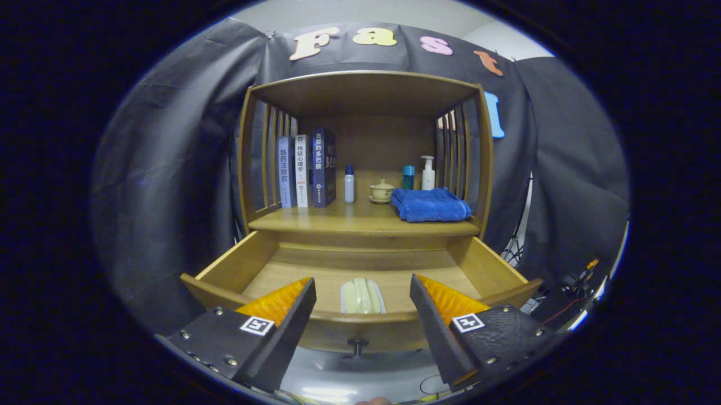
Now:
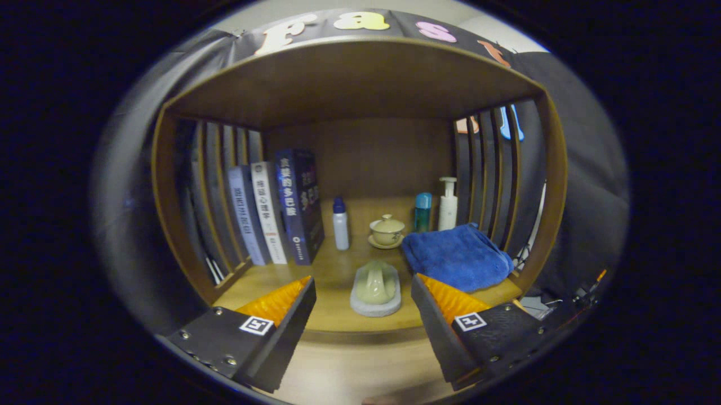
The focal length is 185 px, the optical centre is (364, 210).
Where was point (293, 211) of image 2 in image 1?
[319, 166]
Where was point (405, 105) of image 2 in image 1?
[398, 106]
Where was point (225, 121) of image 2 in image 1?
[279, 107]
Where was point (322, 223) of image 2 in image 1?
[335, 183]
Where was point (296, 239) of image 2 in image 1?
[318, 186]
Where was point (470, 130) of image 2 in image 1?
[444, 125]
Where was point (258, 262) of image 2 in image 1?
[286, 205]
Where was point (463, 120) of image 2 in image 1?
[441, 118]
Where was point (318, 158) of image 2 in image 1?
[337, 140]
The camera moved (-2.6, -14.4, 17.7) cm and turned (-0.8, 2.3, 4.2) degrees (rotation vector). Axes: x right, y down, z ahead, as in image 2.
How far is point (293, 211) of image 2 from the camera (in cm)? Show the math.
Match in image 1: (319, 166)
Lens distortion: too large to triangulate
Depth by eye ≈ 33.0 cm
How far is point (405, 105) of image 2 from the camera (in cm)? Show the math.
Match in image 1: (398, 106)
Lens distortion: too large to triangulate
Depth by eye ≈ 33.0 cm
